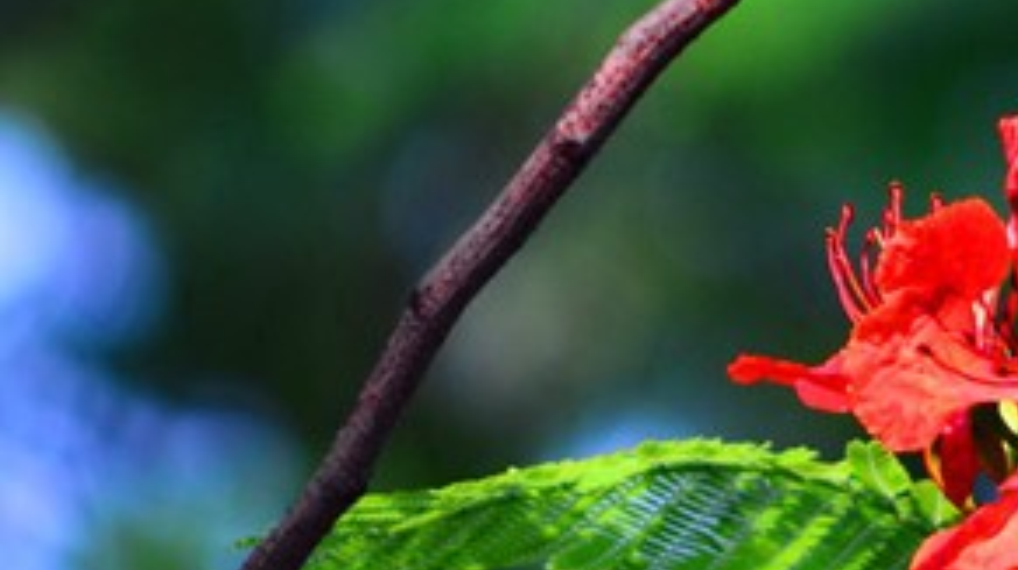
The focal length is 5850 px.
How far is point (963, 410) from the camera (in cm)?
100.3
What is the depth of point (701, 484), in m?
1.057
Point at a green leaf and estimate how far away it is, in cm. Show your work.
Position in the image: (648, 529)
Opposite edges: (313, 561), (939, 515)
Apparent size = sqrt((939 - 313)^2 + (561 - 515)^2) = 628 px
True size ≈ 11.4 cm
Distance = focal length * true size / apparent size = 5850 * 11.4 / 628 = 106.2 cm
